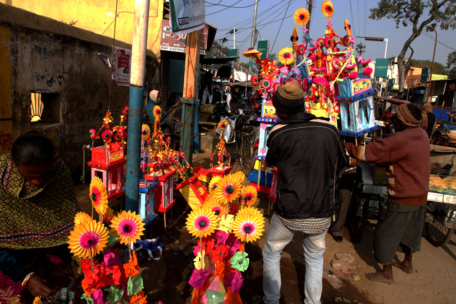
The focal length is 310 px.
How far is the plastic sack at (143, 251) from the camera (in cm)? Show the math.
Endpoints: (124, 252), (162, 248)
Real size ≈ 32.8 cm
Size in the image = √((162 - 124)² + (252 - 248)²) = 38 px
Distance = focal length × real size / size in the image = 310 × 32.8 / 38 = 267.6 cm
